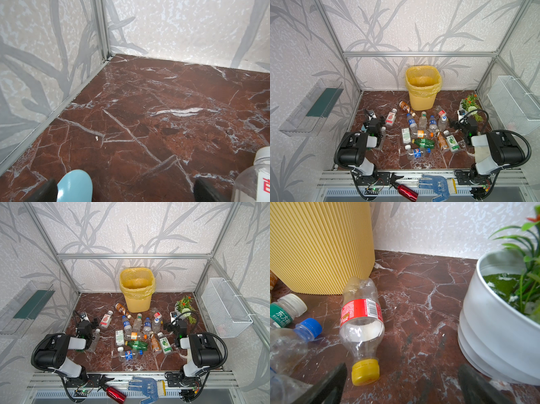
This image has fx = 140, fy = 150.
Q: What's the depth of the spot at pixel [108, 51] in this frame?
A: ~481 mm
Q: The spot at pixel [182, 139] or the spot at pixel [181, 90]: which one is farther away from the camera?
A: the spot at pixel [181, 90]
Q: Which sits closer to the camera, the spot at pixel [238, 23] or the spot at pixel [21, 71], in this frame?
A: the spot at pixel [21, 71]
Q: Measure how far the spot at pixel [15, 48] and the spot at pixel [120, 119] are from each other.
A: ~224 mm
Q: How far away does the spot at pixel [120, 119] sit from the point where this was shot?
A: ~251 mm
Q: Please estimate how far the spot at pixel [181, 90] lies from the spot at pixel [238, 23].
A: ~211 mm
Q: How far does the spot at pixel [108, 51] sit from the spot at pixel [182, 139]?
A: ~377 mm
